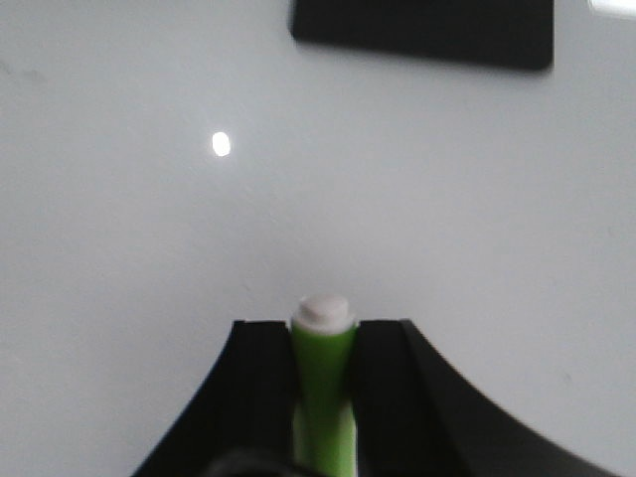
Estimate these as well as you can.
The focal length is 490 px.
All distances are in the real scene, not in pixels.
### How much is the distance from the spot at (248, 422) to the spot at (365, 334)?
Approximately 4 cm.

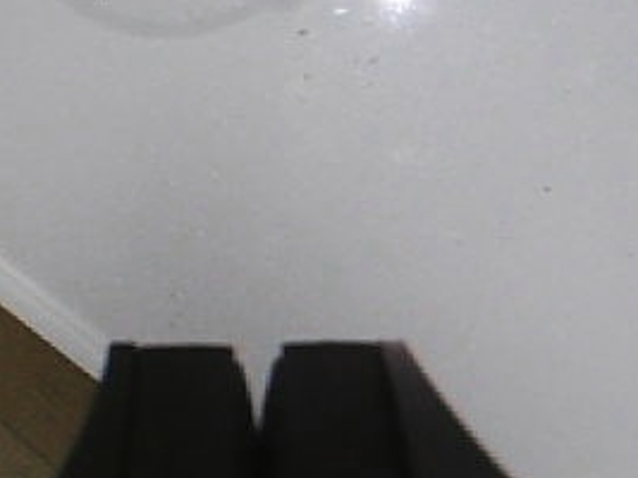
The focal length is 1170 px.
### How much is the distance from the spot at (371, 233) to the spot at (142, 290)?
Approximately 7 cm.

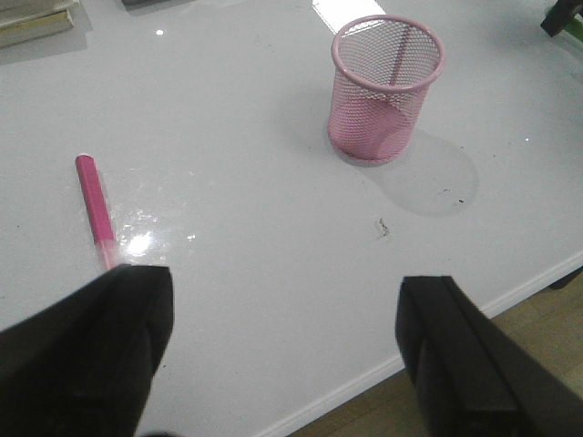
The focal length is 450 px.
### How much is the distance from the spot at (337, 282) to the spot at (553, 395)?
Approximately 29 cm.

